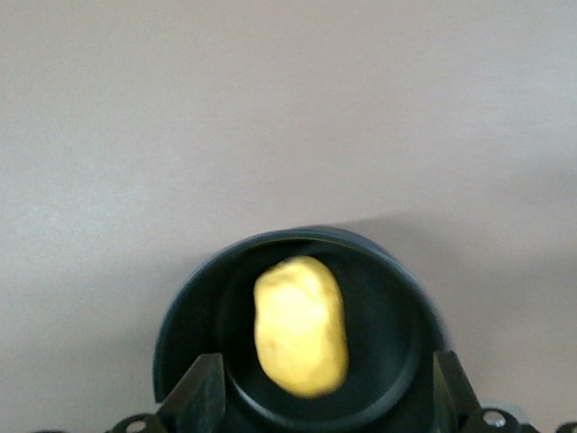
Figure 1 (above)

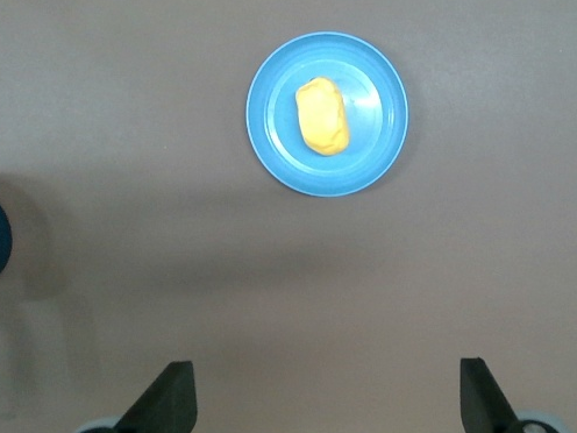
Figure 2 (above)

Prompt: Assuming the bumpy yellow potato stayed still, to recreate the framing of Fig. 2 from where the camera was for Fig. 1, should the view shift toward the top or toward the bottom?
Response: toward the bottom

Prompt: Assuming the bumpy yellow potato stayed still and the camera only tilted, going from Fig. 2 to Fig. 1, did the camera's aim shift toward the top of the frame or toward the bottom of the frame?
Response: toward the top of the frame

